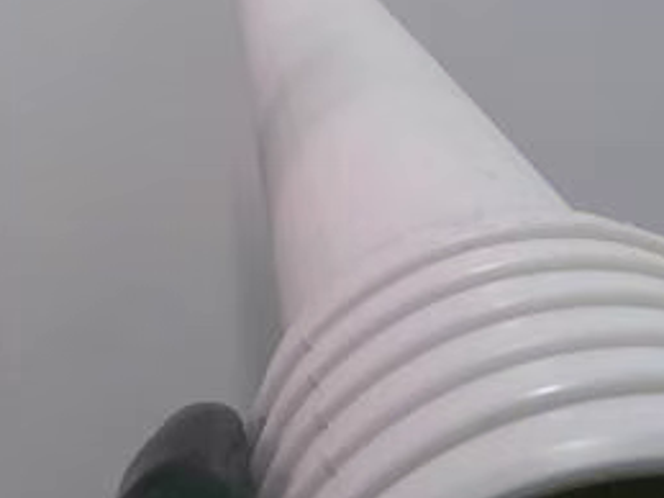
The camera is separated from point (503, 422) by 65 millimetres.
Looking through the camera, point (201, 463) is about 69 millimetres away.
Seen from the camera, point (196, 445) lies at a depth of 72 millimetres.
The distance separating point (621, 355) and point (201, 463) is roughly 28 millimetres.
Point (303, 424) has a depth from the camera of 73 millimetres.
